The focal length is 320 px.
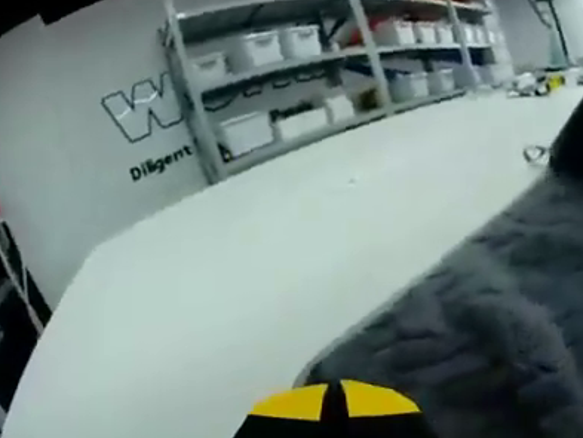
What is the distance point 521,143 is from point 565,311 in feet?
1.15

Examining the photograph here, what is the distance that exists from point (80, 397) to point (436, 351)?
0.775 feet

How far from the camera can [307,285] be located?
208mm

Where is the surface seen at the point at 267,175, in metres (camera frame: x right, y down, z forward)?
(-0.057, -0.102, 0.744)

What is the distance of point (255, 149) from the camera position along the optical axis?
7.679 ft

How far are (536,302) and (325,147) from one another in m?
0.80

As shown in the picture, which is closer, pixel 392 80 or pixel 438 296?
pixel 438 296

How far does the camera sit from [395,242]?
0.22 meters

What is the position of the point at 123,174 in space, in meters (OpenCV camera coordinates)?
(-1.339, -0.371, 2.237)

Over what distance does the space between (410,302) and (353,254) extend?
8.8cm

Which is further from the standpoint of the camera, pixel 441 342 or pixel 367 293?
pixel 367 293

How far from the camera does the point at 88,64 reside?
193.4 centimetres

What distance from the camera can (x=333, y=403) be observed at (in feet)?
0.32

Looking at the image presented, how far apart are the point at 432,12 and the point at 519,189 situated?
4.05 m

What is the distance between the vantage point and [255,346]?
0.544 ft

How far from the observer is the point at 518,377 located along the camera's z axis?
76 millimetres

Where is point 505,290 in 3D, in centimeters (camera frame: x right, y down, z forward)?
(10.4, 3.4, 12.5)

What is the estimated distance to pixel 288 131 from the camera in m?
2.44

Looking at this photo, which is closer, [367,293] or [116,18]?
[367,293]

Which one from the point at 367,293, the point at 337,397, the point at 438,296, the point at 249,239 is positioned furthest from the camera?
the point at 249,239

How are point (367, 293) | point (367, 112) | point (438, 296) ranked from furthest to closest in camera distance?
point (367, 112)
point (367, 293)
point (438, 296)

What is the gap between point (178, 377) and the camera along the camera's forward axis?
16.0 centimetres

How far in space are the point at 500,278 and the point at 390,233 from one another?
106 millimetres
